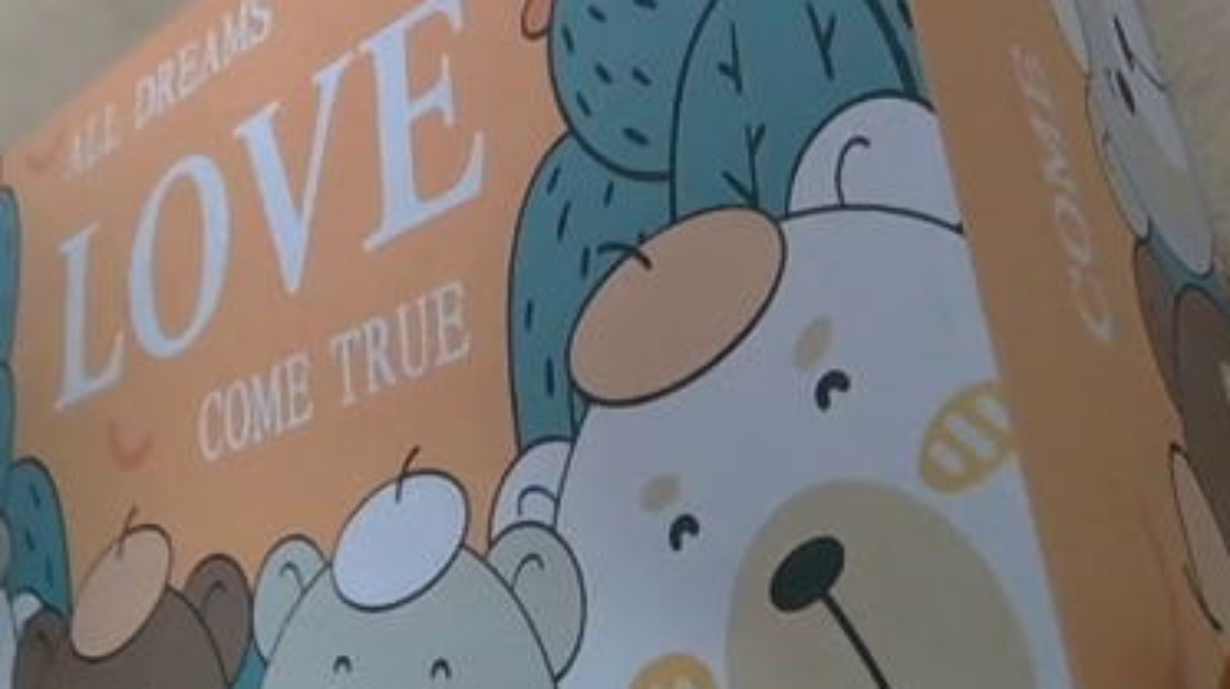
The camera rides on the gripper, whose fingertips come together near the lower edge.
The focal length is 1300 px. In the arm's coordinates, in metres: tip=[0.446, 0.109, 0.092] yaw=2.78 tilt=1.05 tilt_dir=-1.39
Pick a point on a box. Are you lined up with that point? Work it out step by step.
Box: at (486, 407)
Spot straight below the gripper: (619, 669)
Gap right in the picture ≈ -0.015 m
Gap up in the picture ≈ 0.022 m
Picture right, in the arm's axes = (cos(yaw), sin(yaw)) = (cos(2.78), sin(2.78)) = (-0.935, 0.354)
Picture up, in the arm's axes = (-sin(yaw), cos(yaw)) = (-0.354, -0.935)
Move = gap right · picture right + gap up · picture up = -0.015 · (-0.935, 0.354) + 0.022 · (-0.354, -0.935) = (0.006, -0.026) m
Goal = tip + move = (0.446, 0.109) + (0.006, -0.026) = (0.452, 0.083) m
Distance to move = √(0.006² + (-0.026)²) = 0.027 m
Lined up (within 0.02 m)? 0.027 ≥ 0.02, so no
